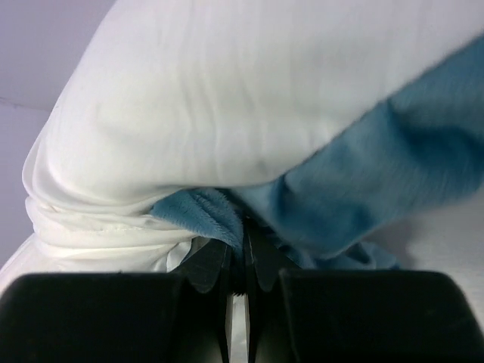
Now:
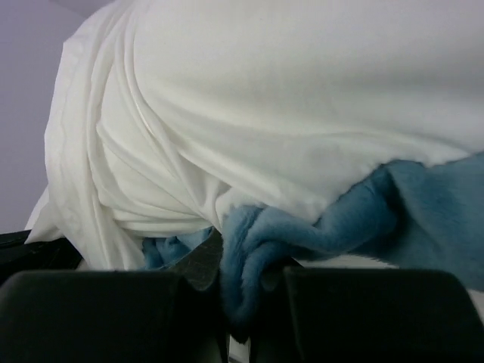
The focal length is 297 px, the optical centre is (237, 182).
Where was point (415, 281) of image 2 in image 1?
on the gripper
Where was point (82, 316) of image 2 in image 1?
on the gripper
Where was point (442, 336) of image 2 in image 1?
on the gripper
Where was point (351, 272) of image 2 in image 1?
on the gripper
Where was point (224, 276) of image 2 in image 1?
on the gripper
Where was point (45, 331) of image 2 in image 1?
on the gripper
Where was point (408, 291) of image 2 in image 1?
on the gripper
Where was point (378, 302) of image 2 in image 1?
on the gripper
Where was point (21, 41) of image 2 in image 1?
out of view
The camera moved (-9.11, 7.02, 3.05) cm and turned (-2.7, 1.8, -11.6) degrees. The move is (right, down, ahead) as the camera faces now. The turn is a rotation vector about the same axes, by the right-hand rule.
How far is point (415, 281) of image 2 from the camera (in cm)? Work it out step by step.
In image 1: it moves with the camera, so can't triangulate
Estimated depth ≈ 3.2 cm
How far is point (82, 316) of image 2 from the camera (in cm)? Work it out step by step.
In image 1: it moves with the camera, so can't triangulate
Estimated depth ≈ 3.0 cm
